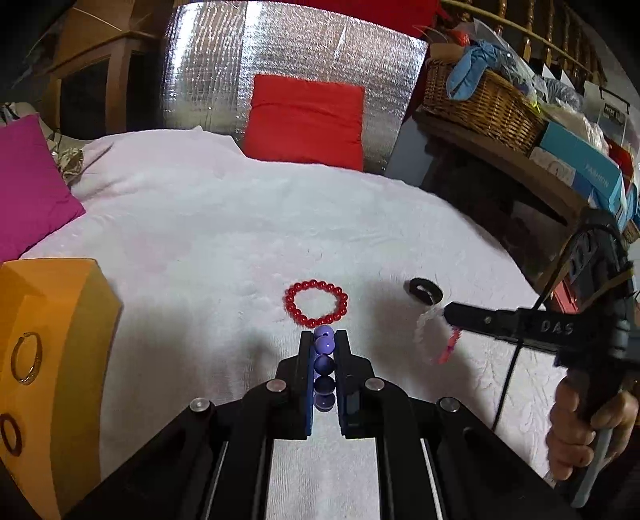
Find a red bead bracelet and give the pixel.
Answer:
[316,303]

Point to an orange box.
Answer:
(48,360)

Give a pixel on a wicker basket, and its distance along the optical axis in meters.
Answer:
(480, 104), 0.464 meters

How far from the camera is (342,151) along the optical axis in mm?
719

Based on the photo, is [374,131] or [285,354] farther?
[374,131]

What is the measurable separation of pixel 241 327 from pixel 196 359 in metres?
0.05

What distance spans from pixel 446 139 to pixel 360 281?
2.518 feet

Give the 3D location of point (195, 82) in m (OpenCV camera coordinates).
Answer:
(-0.464, -0.716, 0.614)

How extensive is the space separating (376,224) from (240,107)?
745 mm

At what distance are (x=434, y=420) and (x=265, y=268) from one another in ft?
0.78

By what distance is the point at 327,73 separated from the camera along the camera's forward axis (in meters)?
0.68

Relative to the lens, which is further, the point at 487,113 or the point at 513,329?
the point at 487,113

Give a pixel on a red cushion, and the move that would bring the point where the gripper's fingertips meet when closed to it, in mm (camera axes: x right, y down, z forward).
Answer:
(306, 120), offset (-42, -530, 549)

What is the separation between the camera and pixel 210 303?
0.737ft

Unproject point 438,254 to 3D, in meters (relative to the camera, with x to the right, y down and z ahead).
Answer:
(0.203, -0.034, 0.387)

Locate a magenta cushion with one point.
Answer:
[28, 188]

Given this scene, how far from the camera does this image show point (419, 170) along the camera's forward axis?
103.3cm

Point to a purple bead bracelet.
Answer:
(323, 352)

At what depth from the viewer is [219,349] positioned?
191mm

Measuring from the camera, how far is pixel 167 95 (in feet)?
2.02

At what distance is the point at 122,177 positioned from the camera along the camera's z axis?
0.37 m

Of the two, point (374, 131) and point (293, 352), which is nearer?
point (293, 352)

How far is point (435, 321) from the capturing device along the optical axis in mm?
267
